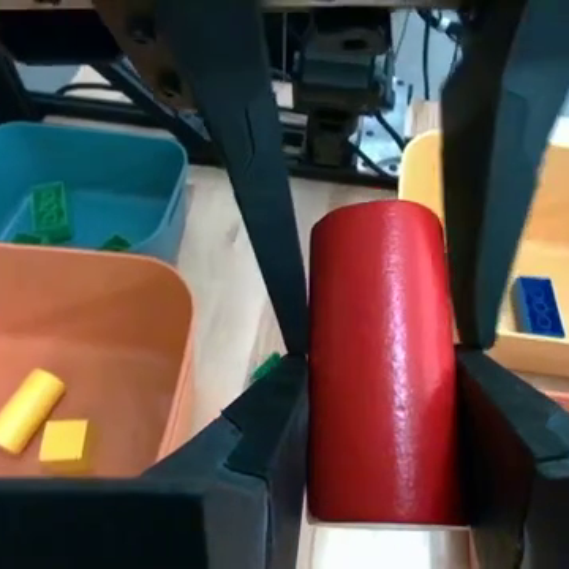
Question: Would a finger opening of 7 cm be wide enough for the red block located at (384, 481)?
A: Yes B: No
Answer: A

Question: To put the blue block located at (535, 302) where the teal bin located at (120, 171) is, should it go right or left in the photo?
A: right B: left
Answer: B

Question: To reach the teal bin located at (120, 171) in this image, which way should the red block located at (384, 481) go vertically?
A: down B: up
Answer: B

Question: What displacement of the green block located at (49, 214), in camera-frame left/right, up/down and forward/back, would make it coincide with the red block located at (384, 481)?
A: 27.6 cm left; 10.6 cm down; 42.9 cm back B: 27.6 cm right; 10.6 cm up; 42.9 cm back C: 27.6 cm left; 10.6 cm up; 42.9 cm back D: 27.6 cm right; 10.6 cm down; 42.9 cm back
Answer: D

Question: From the green block located at (49, 214), is the blue block located at (535, 302) down or up in the frame?
A: down B: up
Answer: A

Question: The blue block located at (535, 302) is the goal; which way does the red block located at (384, 481) move relative to the camera: farther or closer?
A: closer B: farther
Answer: B

